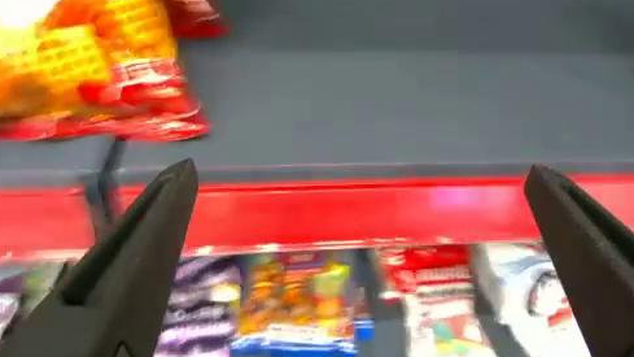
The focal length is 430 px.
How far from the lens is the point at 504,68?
0.325 meters

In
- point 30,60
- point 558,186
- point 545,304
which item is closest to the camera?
point 558,186

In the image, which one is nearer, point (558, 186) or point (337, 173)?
point (558, 186)

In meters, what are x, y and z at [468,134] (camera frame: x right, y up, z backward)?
(0.098, 0.028, -0.269)

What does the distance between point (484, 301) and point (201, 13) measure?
533mm

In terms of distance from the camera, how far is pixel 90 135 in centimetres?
25.3

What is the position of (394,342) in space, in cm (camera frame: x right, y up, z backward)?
(10.9, -22.7, -57.5)

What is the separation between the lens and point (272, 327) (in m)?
0.570

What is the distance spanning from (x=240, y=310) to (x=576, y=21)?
514 mm

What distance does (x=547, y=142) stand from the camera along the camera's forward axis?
265mm

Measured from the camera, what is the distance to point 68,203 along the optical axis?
231 mm

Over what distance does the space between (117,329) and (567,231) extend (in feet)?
0.343

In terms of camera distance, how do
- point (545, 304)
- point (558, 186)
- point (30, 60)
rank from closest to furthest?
point (558, 186) < point (30, 60) < point (545, 304)

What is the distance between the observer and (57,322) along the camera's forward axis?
7.3 cm

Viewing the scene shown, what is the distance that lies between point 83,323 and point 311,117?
218mm

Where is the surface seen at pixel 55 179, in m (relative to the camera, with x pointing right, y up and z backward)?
(-0.141, -0.001, -0.232)

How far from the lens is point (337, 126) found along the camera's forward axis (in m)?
0.272

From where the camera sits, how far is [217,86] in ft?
0.989

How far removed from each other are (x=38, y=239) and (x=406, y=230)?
0.206 metres

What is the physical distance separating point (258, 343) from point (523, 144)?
1.422ft

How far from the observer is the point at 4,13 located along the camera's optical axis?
215mm

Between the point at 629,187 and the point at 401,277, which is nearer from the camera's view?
the point at 629,187
